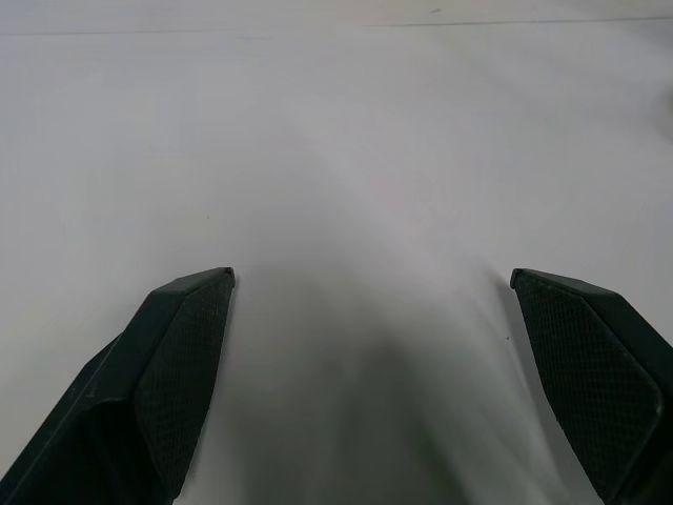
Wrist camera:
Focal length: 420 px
<question>which one is more distant the point at <339, 231> or the point at <196, 320>
Answer in a sentence.</question>
<answer>Comparing the point at <339, 231> with the point at <196, 320>, the object at greater depth is the point at <339, 231>.</answer>
<question>Work out how far the point at <349, 238> is from the camera's viewpoint. Answer in a sentence.</question>
<answer>The z-distance from the camera to the point at <349, 238> is 4.8 inches.</answer>
<question>camera distance: the point at <490, 396> less than the point at <267, 196>? Return a boolean.</question>
<answer>True</answer>
<question>What is the depth value of the point at <72, 385>? Answer in a sentence.</question>
<answer>In this image, the depth of the point at <72, 385> is roughly 2.4 inches.</answer>
